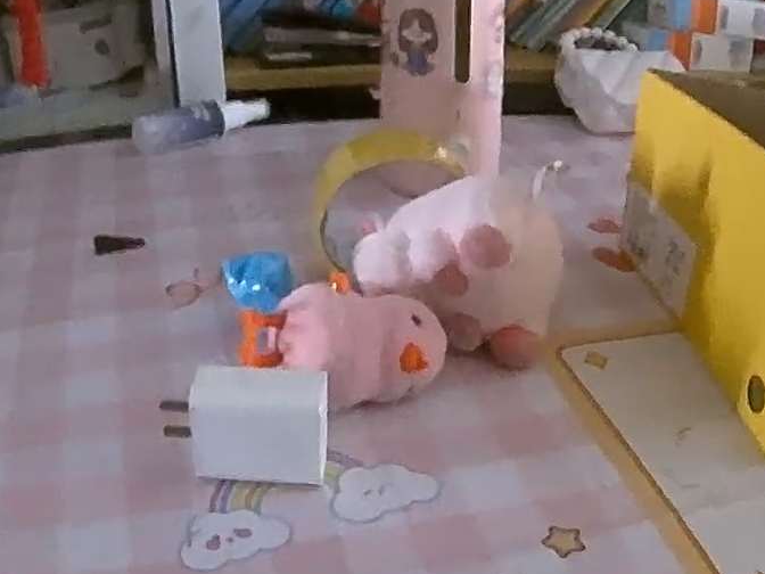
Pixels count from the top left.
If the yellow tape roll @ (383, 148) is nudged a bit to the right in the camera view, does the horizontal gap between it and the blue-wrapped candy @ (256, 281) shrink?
no

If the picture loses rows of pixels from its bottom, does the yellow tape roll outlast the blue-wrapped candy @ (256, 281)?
yes

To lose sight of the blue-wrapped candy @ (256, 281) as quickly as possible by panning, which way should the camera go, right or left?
right

